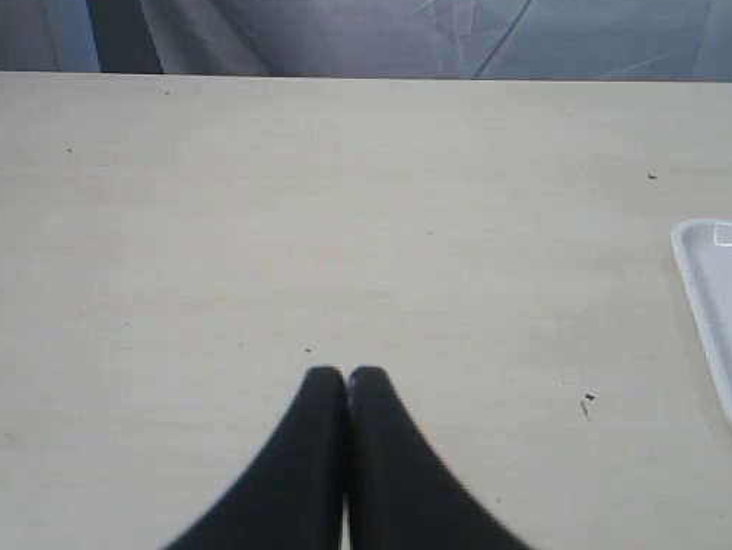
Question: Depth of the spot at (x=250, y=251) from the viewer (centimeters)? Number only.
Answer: 43.4

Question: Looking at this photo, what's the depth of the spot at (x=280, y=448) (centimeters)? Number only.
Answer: 9.0

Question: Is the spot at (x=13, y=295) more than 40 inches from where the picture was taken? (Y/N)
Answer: N

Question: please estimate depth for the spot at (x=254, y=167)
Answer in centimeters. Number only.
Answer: 51.8

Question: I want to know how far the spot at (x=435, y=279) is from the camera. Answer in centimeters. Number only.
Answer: 41.8

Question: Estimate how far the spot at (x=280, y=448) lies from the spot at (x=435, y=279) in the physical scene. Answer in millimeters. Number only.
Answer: 332

